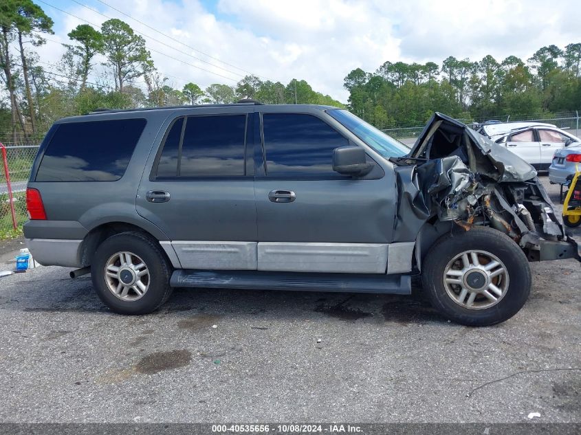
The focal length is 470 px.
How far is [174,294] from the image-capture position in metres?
5.27

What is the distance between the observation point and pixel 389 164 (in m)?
4.06

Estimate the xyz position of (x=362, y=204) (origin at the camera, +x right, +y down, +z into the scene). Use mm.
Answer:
(613, -111, 3988)

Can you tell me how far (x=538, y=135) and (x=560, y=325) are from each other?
36.9 feet

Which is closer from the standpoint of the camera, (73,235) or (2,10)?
(73,235)

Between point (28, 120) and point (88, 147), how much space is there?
4290 centimetres

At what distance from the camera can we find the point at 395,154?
15.0ft

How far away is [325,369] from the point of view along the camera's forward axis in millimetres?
3457

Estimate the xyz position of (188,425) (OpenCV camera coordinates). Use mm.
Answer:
(-625, 1272, 2867)

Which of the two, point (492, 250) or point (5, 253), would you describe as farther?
point (5, 253)

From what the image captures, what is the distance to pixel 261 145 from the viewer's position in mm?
4305

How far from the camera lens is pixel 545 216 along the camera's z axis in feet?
14.5

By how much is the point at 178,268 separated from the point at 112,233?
0.83m

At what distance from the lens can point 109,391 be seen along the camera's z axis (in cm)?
330

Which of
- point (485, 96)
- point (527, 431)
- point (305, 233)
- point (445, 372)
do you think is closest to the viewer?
point (527, 431)

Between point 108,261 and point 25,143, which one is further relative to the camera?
point 25,143

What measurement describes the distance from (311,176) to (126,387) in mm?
2217

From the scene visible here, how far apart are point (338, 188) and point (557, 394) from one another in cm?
216

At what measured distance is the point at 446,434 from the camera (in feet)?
8.73

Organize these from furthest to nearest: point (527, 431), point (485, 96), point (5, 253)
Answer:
point (485, 96), point (5, 253), point (527, 431)

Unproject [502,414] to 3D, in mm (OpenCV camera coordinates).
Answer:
(1277, 1186, 2832)

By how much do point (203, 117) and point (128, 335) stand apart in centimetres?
214

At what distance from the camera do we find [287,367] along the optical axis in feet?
11.5
